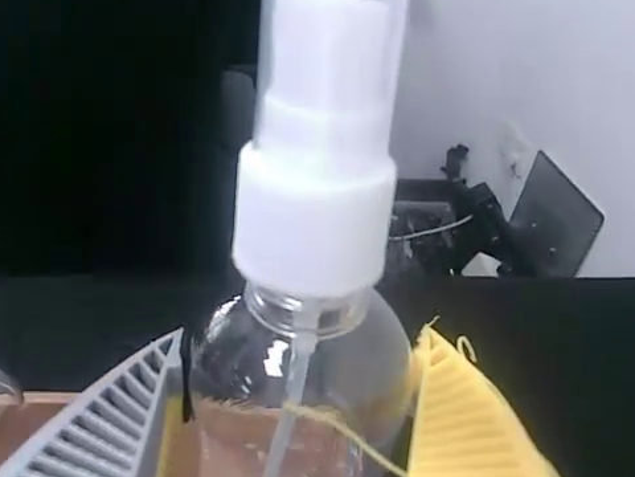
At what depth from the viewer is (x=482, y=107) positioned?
160.1 cm

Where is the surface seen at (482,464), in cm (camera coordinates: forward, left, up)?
(9.2, -2.5, -3.4)

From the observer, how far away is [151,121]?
1.701 ft

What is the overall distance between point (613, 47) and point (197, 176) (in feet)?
2.96

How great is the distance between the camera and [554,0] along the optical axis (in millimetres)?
1291

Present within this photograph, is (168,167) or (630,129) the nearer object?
(168,167)

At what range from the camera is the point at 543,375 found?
0.35 m

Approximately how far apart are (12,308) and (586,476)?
1.077ft

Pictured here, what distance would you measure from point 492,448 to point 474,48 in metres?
1.63

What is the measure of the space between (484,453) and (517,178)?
1454 mm

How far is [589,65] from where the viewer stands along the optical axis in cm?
120.1

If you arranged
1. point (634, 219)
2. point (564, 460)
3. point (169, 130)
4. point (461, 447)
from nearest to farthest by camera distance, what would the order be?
1. point (461, 447)
2. point (564, 460)
3. point (169, 130)
4. point (634, 219)

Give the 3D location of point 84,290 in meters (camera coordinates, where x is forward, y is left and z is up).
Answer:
(0.379, 0.151, -0.034)

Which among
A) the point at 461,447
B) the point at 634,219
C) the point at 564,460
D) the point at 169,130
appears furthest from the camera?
the point at 634,219

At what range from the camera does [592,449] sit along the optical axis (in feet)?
1.02

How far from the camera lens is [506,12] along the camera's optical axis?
1.46m

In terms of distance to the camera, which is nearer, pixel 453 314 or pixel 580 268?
pixel 453 314

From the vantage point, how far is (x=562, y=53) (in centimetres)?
127.9

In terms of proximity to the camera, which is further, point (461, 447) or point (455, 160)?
point (455, 160)

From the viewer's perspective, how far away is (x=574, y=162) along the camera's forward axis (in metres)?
1.25

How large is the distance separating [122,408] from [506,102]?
59.86 inches

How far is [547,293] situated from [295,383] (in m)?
0.34

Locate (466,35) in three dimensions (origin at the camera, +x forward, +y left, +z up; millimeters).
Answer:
(1595, -377, 517)
